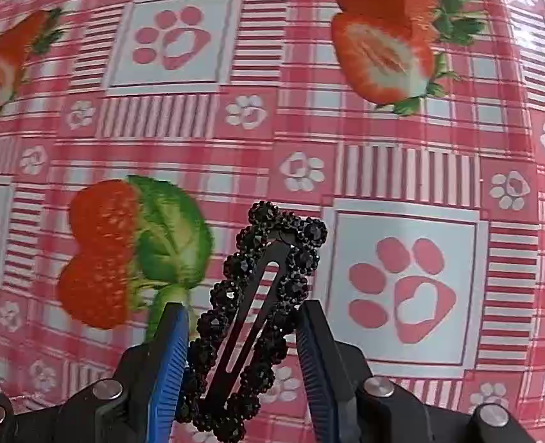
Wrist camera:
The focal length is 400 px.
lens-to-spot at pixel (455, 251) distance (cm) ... 15.9
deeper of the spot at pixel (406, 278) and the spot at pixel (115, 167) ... spot at pixel (115, 167)
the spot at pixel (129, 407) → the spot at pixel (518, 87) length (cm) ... 20.7
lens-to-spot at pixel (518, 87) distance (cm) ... 16.2
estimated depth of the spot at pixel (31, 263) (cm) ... 19.3
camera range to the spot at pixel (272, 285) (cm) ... 12.2
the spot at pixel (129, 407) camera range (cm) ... 7.4
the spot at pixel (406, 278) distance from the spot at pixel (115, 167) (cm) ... 15.1
